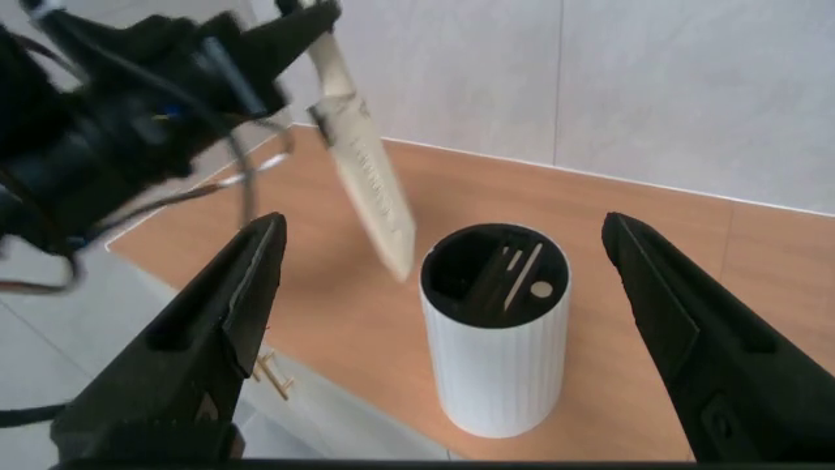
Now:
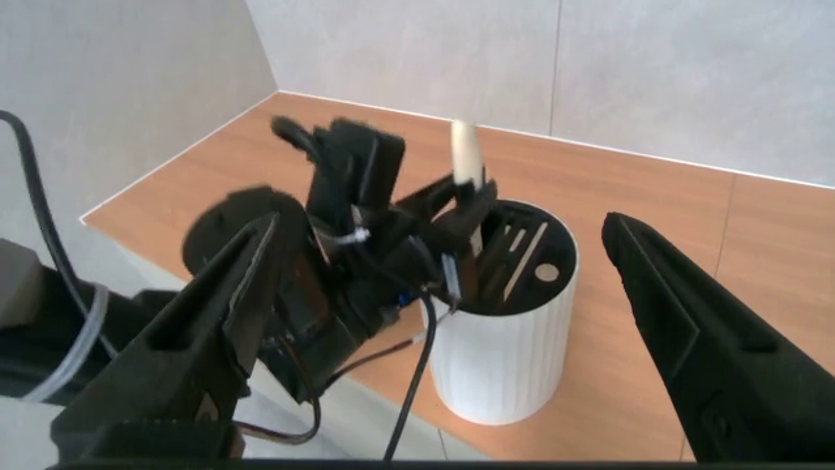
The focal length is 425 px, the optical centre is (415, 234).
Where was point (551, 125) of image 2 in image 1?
[554, 155]
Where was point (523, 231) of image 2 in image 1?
[520, 252]
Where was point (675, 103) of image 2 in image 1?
[672, 134]
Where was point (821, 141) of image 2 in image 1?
[815, 170]
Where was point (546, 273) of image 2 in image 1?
[540, 290]
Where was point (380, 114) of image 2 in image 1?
[391, 145]
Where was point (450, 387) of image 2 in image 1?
[451, 397]
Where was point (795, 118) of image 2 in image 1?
[788, 147]
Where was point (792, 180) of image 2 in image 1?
[791, 208]
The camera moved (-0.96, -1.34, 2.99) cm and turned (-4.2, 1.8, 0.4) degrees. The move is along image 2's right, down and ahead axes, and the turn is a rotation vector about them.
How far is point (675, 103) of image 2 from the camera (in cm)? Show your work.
Same point in image 1: (672, 134)
Lens distortion: small
With the camera's turn undone = (672, 134) rotated by (4.2, -1.8, -0.4) degrees = (658, 101)
Parallax in x = 658 - 675 = -17 px
Pixels from centre = 658 - 415 = 243 px
Depth = (focal length × move right - pixels from centre × move ahead) / parallax = (425 × (-0.96) - 243 × 2.99) / (-17) = (-408 - 726.57) / (-17) = -1134.57 / (-17) = 66.7 cm
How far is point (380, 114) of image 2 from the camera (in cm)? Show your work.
Same point in image 1: (391, 145)
Lens distortion: small
With the camera's turn undone = (391, 145) rotated by (4.2, -1.8, -0.4) degrees = (376, 112)
Parallax in x = 376 - 380 = -4 px, too small to triangulate
Depth ≈ 101.7 cm
